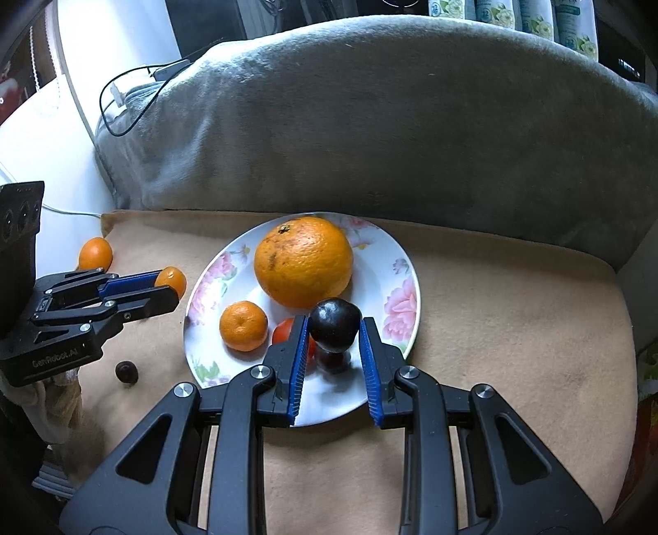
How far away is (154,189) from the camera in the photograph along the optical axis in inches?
10.77

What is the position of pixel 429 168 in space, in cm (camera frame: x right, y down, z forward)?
(7.4, -6.8, 17.1)

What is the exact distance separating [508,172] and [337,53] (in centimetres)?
14.7

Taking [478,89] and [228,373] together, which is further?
[228,373]

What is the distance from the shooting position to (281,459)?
4.85 inches

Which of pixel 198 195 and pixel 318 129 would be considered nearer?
pixel 318 129

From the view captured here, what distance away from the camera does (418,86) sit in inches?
5.01

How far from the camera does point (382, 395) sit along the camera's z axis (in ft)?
0.23

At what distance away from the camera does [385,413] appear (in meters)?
0.07

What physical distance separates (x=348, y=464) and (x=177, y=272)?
0.17m

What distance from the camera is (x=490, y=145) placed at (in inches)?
5.41

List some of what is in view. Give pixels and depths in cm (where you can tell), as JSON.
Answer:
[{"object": "red tomato", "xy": [284, 331]}, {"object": "floral white plate", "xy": [386, 263], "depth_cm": 18.4}, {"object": "dark plum", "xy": [335, 324], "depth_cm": 11.6}, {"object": "black cable", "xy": [141, 115]}, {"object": "orange mandarin", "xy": [95, 254]}, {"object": "dark fruit", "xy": [126, 372], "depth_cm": 16.4}]

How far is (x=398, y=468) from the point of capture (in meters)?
0.11

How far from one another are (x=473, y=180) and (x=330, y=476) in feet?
0.74

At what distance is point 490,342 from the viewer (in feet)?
0.48

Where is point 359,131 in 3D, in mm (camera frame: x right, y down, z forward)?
(21, -93, 165)

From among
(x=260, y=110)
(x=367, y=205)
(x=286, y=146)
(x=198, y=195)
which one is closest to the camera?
(x=260, y=110)

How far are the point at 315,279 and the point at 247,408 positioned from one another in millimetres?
105
